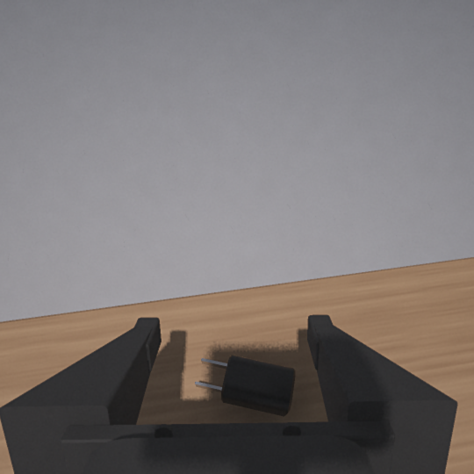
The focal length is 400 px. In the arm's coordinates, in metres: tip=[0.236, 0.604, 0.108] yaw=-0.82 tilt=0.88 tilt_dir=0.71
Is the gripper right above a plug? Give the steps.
Plug: pixel (254, 384)
Spot straight below the gripper: (233, 356)
Gap right in the picture: about 0.011 m
Gap up in the picture: about -0.016 m
Picture right, in the arm's axes = (cos(yaw), sin(yaw)) = (cos(-0.82), sin(-0.82)) = (0.682, -0.731)
Picture up, in the arm's axes = (-sin(yaw), cos(yaw)) = (0.731, 0.682)
Move = gap right * picture right + gap up * picture up = 0.011 * (0.682, -0.731) + (-0.016) * (0.731, 0.682) = (-0.004, -0.019) m
Goal = tip + move = (0.236, 0.604) + (-0.004, -0.019) = (0.232, 0.585) m
Length of the move = sqrt((-0.004)^2 + (-0.019)^2) = 0.019 m
Lined up (within 0.02 m)? 0.019 < 0.02, so yes
